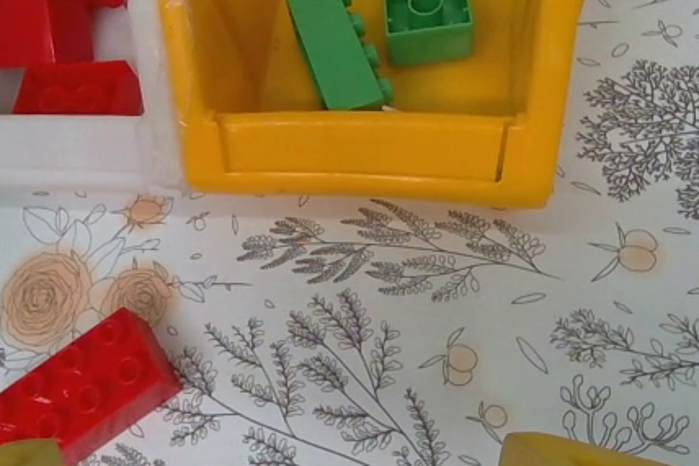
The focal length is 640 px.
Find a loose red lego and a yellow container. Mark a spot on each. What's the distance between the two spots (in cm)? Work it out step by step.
Loose red lego: pixel (80, 385), depth ≈ 21.5 cm
Yellow container: pixel (368, 143), depth ≈ 20.2 cm
Gap across the image ≈ 12.4 cm
Depth gap = 21.5 − 20.2 = 1.3 cm
Total distance = √(gap across the image² + depth gap²) = √(12.4² + 1.3²) = 12.5 cm
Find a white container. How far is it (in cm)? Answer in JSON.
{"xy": [41, 146], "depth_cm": 23.7}
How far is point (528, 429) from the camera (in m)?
0.195
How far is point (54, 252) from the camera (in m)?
0.263
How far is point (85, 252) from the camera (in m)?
0.260
